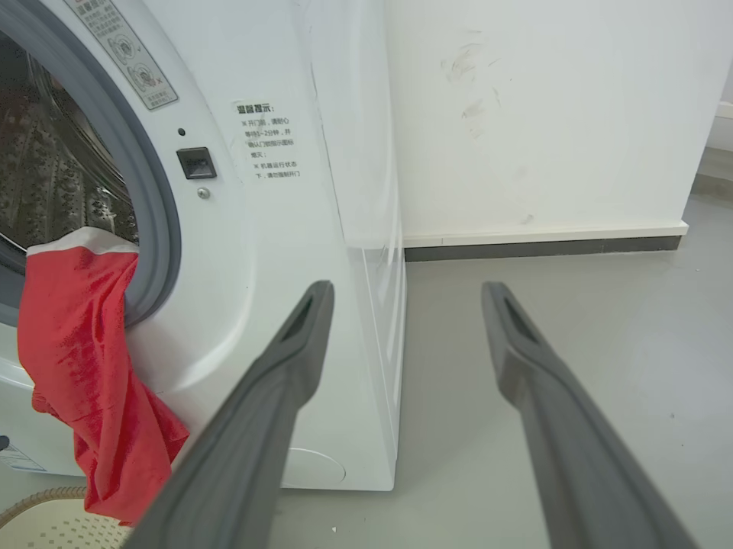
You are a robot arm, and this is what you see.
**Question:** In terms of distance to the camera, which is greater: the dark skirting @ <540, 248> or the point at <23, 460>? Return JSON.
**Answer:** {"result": "dark skirting @ <540, 248>"}

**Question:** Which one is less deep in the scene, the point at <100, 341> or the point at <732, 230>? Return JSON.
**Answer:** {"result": "point at <100, 341>"}

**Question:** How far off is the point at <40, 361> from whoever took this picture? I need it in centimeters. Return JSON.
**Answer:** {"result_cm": 36.2}

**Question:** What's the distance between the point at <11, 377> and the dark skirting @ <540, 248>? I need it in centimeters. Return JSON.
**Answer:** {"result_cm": 97.3}

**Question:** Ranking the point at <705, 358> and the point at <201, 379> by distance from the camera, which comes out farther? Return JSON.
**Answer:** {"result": "point at <705, 358>"}

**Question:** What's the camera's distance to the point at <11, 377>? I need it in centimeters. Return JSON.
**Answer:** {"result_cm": 44.4}

